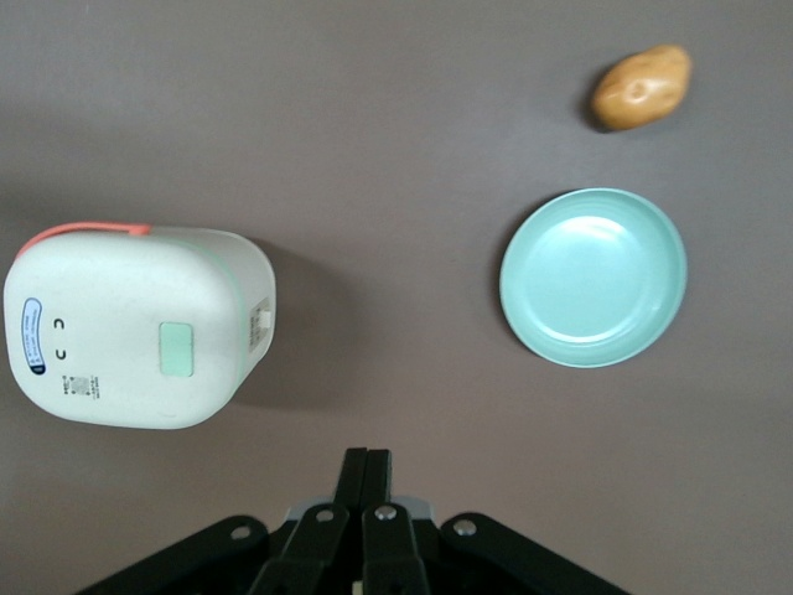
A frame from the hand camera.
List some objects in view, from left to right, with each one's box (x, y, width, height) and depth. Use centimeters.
white portable speaker: [4, 222, 272, 207], 36.9 cm
turquoise plate: [501, 188, 185, 180], 52.9 cm
brown potato: [591, 45, 100, 85], 44.5 cm

